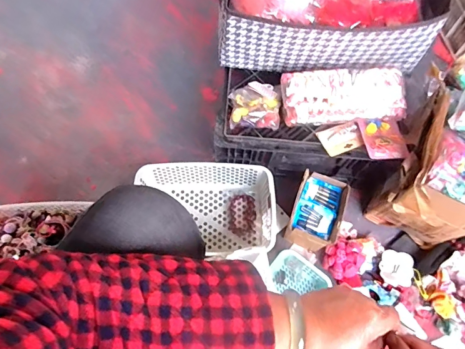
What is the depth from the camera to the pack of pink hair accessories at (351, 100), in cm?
71.3
